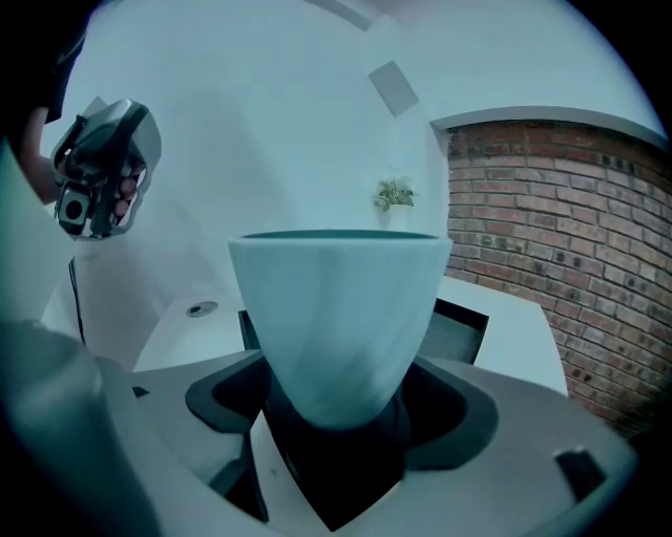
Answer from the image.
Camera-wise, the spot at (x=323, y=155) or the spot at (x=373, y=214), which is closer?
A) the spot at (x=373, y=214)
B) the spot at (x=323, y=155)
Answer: B
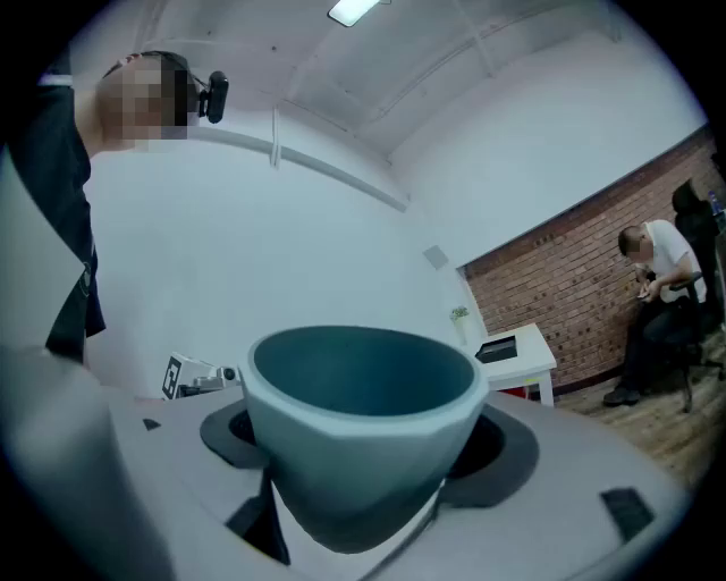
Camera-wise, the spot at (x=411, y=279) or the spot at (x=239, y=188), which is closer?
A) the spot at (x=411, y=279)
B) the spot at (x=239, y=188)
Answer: B
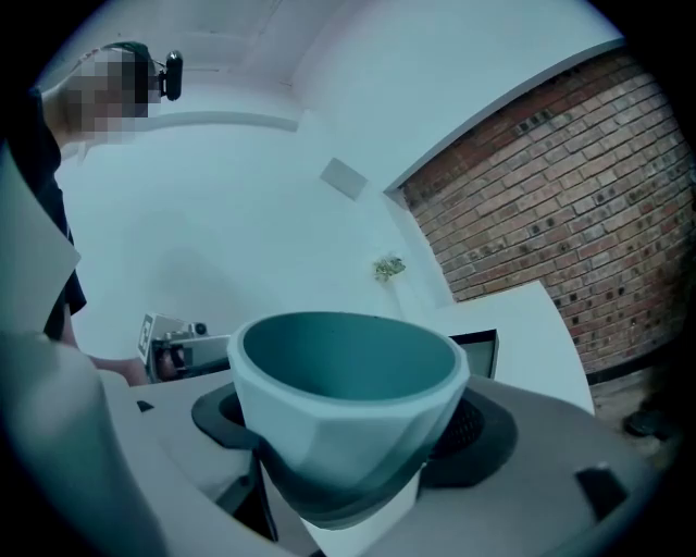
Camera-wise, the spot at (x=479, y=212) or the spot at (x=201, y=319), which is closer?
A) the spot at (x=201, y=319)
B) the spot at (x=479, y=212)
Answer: A
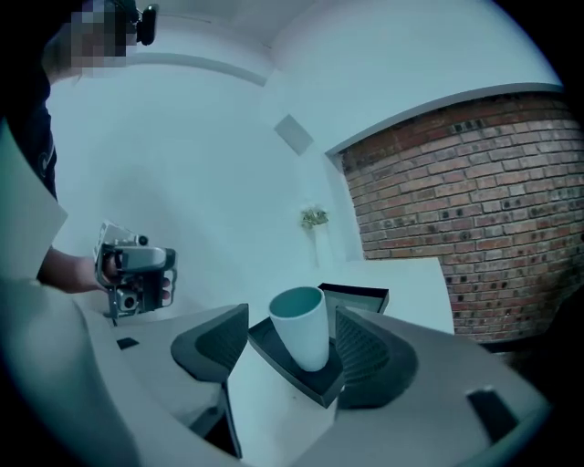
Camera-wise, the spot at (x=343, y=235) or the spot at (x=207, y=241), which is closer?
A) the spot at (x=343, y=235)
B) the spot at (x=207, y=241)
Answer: B
